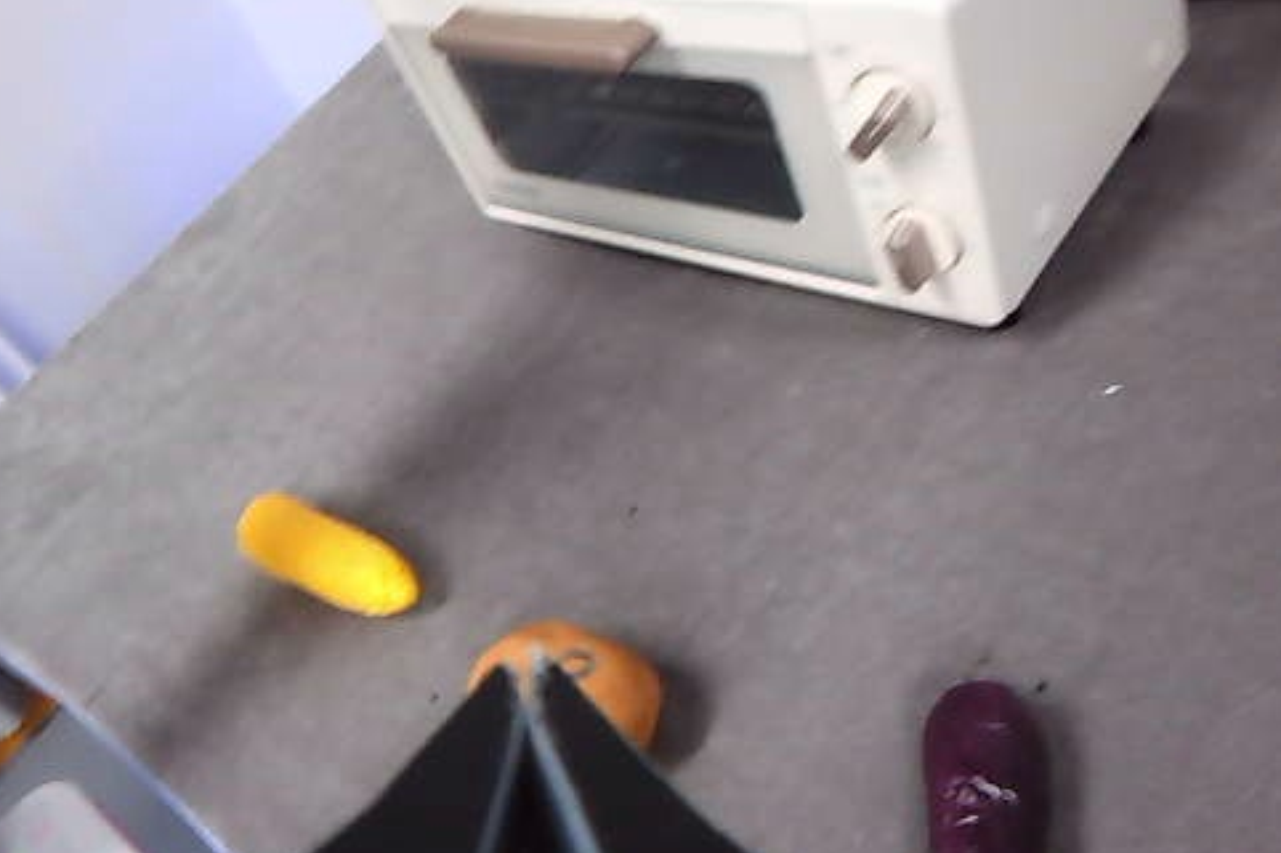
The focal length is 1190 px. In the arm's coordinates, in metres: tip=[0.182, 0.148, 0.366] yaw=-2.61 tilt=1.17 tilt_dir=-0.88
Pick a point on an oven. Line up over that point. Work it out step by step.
Oven: pixel (788, 51)
Going straight down, the gripper lands: below the picture
Gap right in the picture ≈ 0.057 m
Gap up in the picture ≈ 0.406 m
Picture right, in the arm's axes = (cos(yaw), sin(yaw)) = (cos(-2.61), sin(-2.61)) = (-0.862, -0.507)
Picture up, in the arm's axes = (-sin(yaw), cos(yaw)) = (0.507, -0.862)
Move = gap right × picture right + gap up × picture up = 0.057 × (-0.862, -0.507) + 0.406 × (0.507, -0.862) = (0.157, -0.379) m
New position = tip + move = (0.182, 0.148) + (0.157, -0.379) = (0.339, -0.231) m
Distance to move = √(0.157² + (-0.379)²) = 0.410 m
Lined up before moving (within 0.02 m)? 0.410 ≥ 0.02, so no
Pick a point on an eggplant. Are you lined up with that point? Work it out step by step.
Eggplant: pixel (982, 793)
Going straight down, the gripper lands: below the picture
Gap right in the picture ≈ 0.060 m
Gap up in the picture ≈ 0.140 m
Picture right, in the arm's axes = (cos(yaw), sin(yaw)) = (cos(-2.61), sin(-2.61)) = (-0.862, -0.507)
Picture up, in the arm's axes = (-sin(yaw), cos(yaw)) = (0.507, -0.862)
Move = gap right × picture right + gap up × picture up = 0.060 × (-0.862, -0.507) + 0.140 × (0.507, -0.862) = (0.019, -0.151) m
New position = tip + move = (0.182, 0.148) + (0.019, -0.151) = (0.201, -0.003) m
Distance to move = √(0.019² + (-0.151)²) = 0.152 m
Lined up (within 0.02 m)? 0.152 ≥ 0.02, so no
